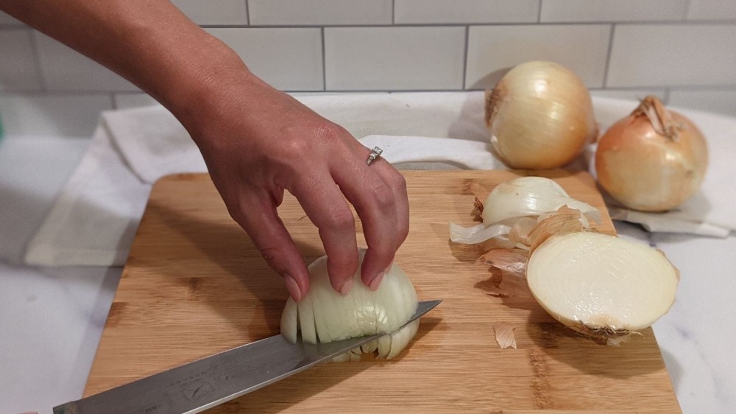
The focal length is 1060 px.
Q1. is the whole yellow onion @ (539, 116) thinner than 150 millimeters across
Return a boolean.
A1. true

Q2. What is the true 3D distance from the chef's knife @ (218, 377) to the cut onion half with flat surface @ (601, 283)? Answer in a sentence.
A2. The distance is about 242 millimeters.

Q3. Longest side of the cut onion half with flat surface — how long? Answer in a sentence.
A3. It measures roughly 93 millimeters.

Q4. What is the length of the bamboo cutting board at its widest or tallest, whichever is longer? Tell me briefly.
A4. Around 354 millimeters, longest side.

